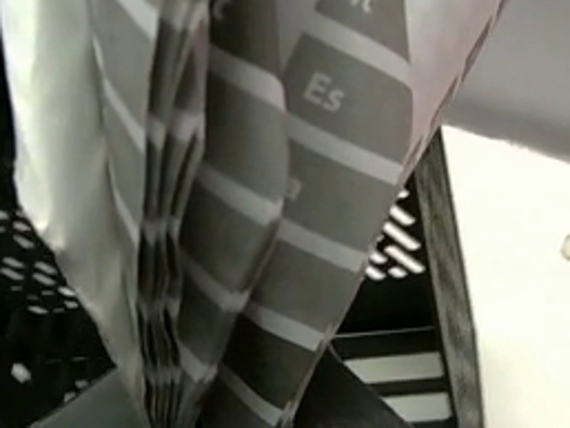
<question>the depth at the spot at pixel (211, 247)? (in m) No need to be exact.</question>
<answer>0.08 m, roughly.</answer>
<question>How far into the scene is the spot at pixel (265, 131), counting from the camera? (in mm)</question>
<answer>Estimated at 75 mm.</answer>
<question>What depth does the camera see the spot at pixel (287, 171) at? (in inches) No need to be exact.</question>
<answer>3 in.</answer>
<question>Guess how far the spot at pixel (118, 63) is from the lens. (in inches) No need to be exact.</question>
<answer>It's roughly 3 in from the lens.</answer>
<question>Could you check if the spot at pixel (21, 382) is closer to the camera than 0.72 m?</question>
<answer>Yes.</answer>
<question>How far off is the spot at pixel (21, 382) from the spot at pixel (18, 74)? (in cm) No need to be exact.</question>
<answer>My estimate is 28 cm.</answer>
